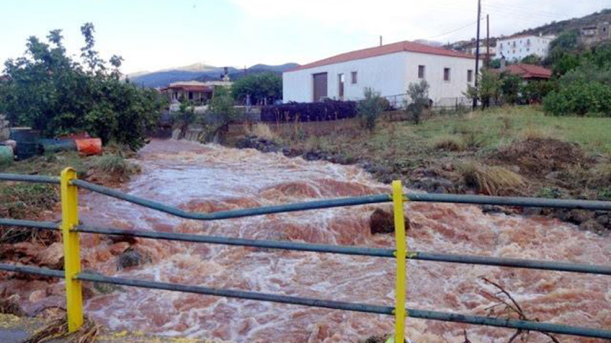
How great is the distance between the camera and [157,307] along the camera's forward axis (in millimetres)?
6766

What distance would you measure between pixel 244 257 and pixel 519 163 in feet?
29.3

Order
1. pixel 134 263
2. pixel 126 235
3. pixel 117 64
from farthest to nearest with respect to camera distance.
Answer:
pixel 117 64
pixel 134 263
pixel 126 235

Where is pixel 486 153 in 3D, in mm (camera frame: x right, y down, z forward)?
(5300, -512, 15664)

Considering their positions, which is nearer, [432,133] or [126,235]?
[126,235]

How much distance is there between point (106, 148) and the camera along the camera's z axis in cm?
1827

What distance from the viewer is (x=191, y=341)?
288 centimetres

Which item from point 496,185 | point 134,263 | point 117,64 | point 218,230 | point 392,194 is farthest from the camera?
point 117,64

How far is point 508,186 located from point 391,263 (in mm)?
5687

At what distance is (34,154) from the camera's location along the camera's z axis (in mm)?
17250

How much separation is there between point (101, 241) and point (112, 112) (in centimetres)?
1055

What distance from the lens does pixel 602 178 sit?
12.3 m

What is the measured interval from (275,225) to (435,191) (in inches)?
196

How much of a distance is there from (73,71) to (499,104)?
26.6m

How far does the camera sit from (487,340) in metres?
5.71

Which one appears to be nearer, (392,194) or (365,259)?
(392,194)

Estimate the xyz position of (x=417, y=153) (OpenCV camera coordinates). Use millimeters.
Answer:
(3655, -573, 17531)

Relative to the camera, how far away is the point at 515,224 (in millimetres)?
10898

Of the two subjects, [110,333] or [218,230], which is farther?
[218,230]

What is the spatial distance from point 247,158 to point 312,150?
2528 millimetres

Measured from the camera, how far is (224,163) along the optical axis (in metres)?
19.3

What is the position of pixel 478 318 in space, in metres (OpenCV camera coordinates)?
(0.76, 0.65, 2.35)

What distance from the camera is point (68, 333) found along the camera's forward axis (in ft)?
9.53
